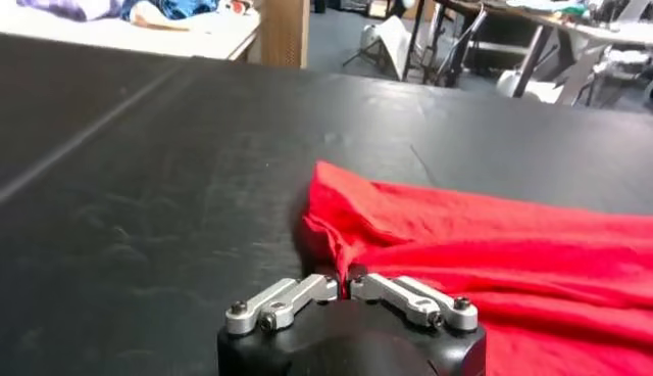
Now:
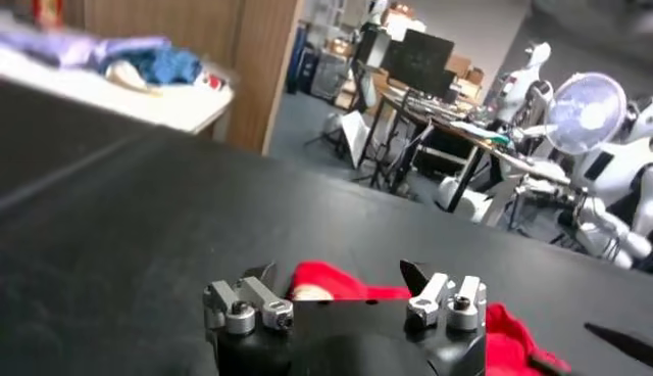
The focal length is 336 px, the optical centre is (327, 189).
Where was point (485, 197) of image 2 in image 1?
[554, 85]
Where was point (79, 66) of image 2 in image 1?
[103, 16]
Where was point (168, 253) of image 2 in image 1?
[225, 172]
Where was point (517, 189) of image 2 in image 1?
[596, 68]
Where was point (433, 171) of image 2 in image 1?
[487, 68]
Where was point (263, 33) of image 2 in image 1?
out of view
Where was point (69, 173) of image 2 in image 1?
[118, 113]
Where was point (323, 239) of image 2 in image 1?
[380, 140]
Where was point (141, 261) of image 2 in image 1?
[200, 181]
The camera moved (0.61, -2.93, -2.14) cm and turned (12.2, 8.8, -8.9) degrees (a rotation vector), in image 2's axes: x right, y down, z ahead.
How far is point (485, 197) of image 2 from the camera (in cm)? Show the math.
Match in image 1: (554, 85)
Lens distortion: small
Without the rotation = (554, 85) rotated by (-12.2, -8.8, 8.9) degrees = (487, 193)
Disparity in y = 193 - 197 = -4 px, too small to triangulate
Estimated depth ~ 282.7 cm
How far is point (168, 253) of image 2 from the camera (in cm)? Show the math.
Match in image 1: (225, 172)
Lens distortion: small
Without the rotation = (225, 172) rotated by (-12.2, -8.8, 8.9) degrees = (163, 224)
Disparity in y = 224 - 253 = -29 px
Pixels from centre = 224 - 189 = 35 px
Depth = (focal length * move down - pixels from centre * move ahead) / disparity = (336 * (-2.93) - 35 * (-2.14)) / (-29) = (-984.48 - (-74.9)) / (-29) = -909.58 / (-29) = 31.4 cm
